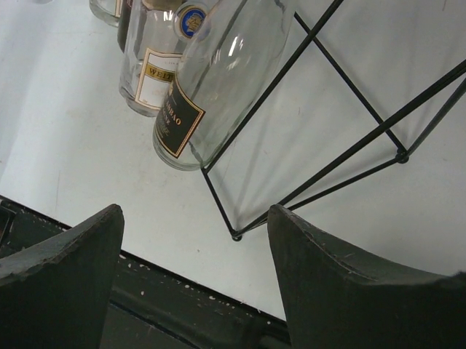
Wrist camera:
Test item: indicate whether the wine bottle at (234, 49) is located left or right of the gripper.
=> Right, as far as I can tell.
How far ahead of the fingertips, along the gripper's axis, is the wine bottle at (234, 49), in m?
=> 0.155 m along the approach axis.
